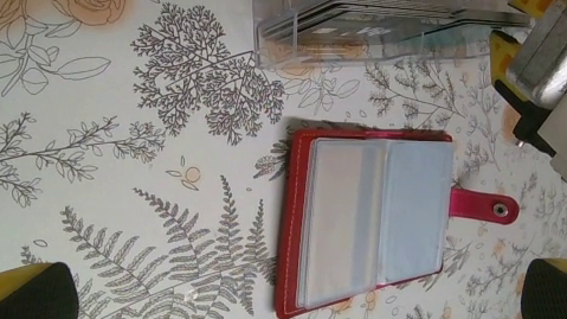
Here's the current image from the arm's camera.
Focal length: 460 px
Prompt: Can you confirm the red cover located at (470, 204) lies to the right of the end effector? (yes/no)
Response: yes

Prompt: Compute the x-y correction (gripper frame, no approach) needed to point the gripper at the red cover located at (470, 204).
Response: The gripper should go 132 mm to the right and 139 mm down.

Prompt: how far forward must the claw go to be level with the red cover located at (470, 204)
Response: 210 mm or so.

